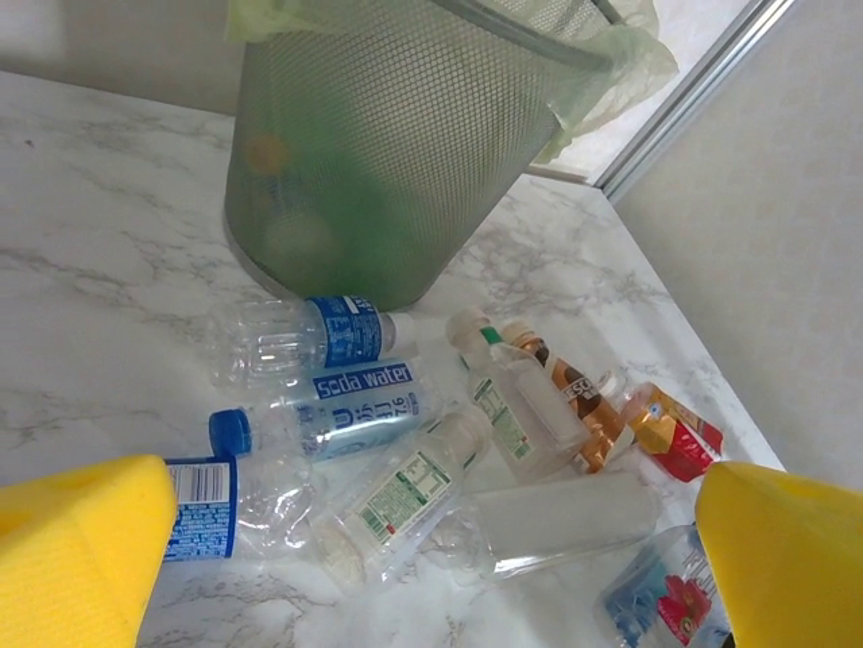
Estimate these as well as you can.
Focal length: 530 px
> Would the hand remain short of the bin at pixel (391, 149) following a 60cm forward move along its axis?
No.
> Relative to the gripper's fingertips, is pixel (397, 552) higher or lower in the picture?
In the picture, pixel (397, 552) appears lower than the gripper's fingertips.
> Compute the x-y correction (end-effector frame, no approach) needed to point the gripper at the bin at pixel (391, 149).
That's 2.9cm to the left and 0.6cm up.
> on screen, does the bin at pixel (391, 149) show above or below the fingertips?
The bin at pixel (391, 149) appears above the fingertips in the image.
